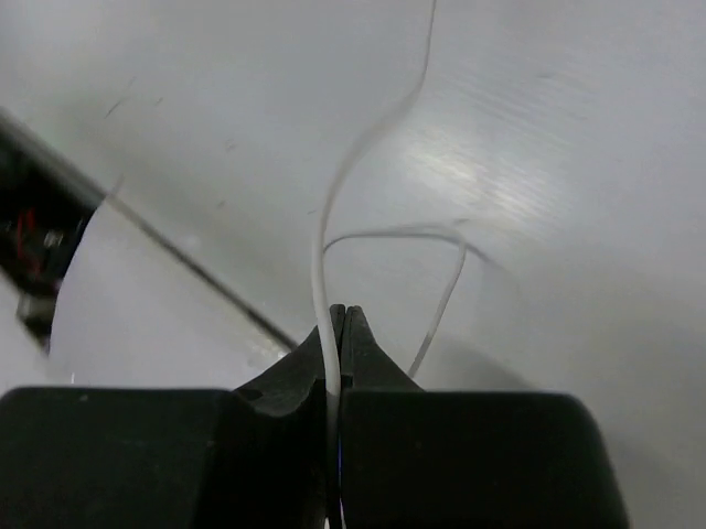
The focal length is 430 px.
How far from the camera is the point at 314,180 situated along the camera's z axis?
0.26 meters

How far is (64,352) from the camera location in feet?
1.15

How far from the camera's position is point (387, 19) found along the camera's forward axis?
9.55 inches

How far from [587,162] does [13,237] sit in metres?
0.44

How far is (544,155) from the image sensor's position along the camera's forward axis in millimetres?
206

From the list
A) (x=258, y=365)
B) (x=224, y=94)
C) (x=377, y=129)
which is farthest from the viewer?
(x=224, y=94)

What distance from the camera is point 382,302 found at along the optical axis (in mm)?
239

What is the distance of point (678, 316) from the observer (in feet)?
0.59

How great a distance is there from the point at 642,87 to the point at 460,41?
89mm

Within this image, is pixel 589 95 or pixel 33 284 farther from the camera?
pixel 33 284

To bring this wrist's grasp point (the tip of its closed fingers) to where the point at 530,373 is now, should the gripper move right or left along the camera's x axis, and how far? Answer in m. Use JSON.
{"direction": "right", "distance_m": 0.086}

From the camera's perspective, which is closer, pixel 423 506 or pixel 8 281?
pixel 423 506

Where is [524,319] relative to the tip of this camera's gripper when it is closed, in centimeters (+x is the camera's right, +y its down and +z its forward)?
(8.3, 0.9, 5.8)

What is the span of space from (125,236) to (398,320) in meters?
0.22

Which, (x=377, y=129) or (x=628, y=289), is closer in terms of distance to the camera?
(x=628, y=289)

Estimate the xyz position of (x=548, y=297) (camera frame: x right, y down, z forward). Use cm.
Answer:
(8.8, 1.7, 20.3)

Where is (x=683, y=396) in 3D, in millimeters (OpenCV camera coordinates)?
(135, 57, 180)

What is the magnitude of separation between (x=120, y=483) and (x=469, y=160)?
0.21 m

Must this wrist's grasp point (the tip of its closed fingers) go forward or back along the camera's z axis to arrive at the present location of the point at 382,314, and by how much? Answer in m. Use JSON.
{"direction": "forward", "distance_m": 0.090}

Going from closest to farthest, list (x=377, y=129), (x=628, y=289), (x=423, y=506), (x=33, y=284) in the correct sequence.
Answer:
1. (x=423, y=506)
2. (x=628, y=289)
3. (x=377, y=129)
4. (x=33, y=284)

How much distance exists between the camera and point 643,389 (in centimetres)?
18.6

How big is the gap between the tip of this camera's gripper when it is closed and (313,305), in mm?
111

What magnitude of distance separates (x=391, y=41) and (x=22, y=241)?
34.6 centimetres

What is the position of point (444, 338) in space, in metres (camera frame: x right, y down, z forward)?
(0.042, 0.040, 0.224)

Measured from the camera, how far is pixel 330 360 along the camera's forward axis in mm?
95

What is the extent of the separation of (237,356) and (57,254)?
19.5cm

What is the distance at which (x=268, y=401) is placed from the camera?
0.07 m
